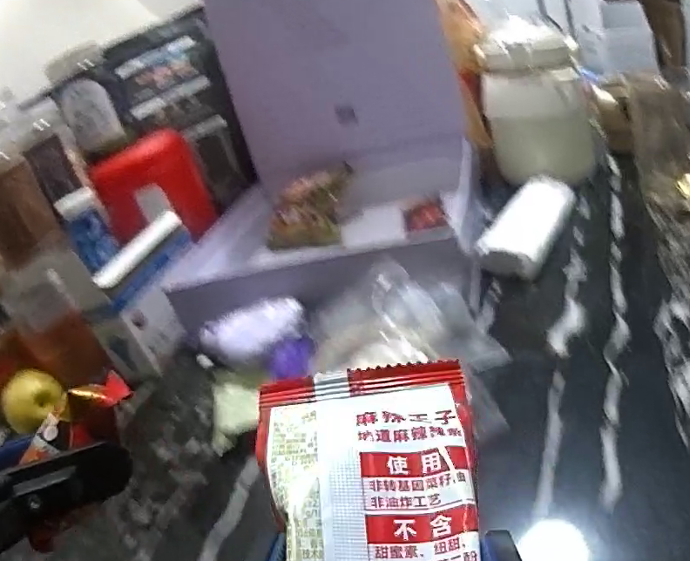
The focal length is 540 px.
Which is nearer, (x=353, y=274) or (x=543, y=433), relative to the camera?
(x=543, y=433)

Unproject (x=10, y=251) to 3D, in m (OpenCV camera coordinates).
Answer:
(-0.265, -0.037, 0.369)

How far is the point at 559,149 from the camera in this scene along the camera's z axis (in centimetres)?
44.2

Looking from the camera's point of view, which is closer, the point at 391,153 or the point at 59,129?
the point at 59,129

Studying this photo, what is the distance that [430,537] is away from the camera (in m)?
0.107

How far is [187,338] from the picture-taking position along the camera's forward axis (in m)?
0.409

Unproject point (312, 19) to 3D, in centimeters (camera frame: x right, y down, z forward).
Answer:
(-3.5, -25.7, 48.0)

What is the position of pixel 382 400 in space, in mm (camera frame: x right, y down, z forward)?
(10, 32, 140)

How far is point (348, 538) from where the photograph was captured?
0.353 feet

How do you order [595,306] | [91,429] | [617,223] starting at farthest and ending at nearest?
[617,223] → [595,306] → [91,429]

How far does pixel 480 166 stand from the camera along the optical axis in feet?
1.689

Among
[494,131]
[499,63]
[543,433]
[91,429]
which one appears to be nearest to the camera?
[91,429]

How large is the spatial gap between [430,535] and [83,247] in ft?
1.293

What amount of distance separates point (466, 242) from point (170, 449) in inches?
9.14

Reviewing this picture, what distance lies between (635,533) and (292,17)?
503 mm

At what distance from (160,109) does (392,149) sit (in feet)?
0.815

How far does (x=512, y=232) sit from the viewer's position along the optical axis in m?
0.376

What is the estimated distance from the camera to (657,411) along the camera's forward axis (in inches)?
8.74

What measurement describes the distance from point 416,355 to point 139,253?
254 mm

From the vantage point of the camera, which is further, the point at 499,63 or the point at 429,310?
the point at 499,63

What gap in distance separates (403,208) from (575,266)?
0.201 meters

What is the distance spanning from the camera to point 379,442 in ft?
0.421

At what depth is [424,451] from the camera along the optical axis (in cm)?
12.5
